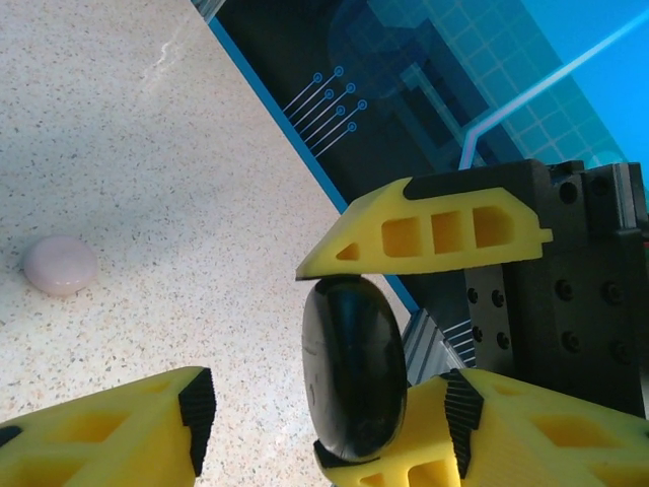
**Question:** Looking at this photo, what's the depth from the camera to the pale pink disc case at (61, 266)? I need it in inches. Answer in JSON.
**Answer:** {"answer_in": 11.8}

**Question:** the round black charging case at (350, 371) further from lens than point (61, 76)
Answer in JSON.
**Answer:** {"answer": false}

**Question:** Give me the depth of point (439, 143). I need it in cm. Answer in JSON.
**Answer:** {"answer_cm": 67.4}

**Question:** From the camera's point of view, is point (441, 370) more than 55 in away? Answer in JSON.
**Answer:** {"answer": false}

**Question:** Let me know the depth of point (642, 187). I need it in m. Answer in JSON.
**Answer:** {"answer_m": 0.112}

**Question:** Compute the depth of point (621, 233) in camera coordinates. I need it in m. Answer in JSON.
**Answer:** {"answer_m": 0.100}

